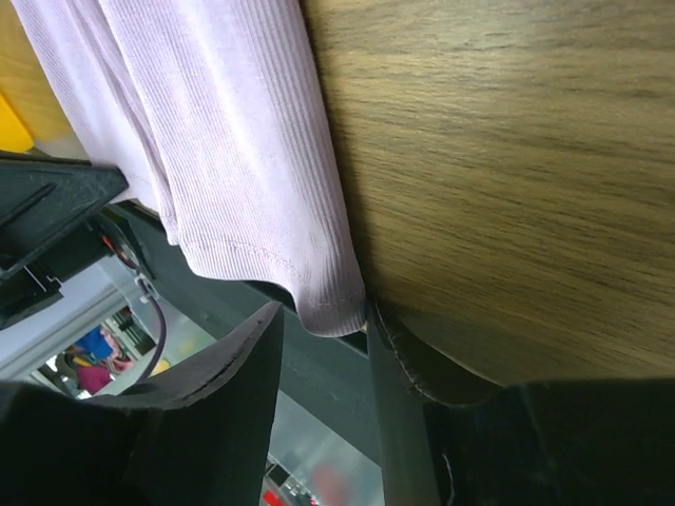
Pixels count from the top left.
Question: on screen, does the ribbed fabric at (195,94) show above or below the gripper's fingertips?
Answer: above

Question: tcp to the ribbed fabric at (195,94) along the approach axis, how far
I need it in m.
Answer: 0.042

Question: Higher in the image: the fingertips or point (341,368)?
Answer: the fingertips

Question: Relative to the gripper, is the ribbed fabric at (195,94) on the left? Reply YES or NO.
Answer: YES

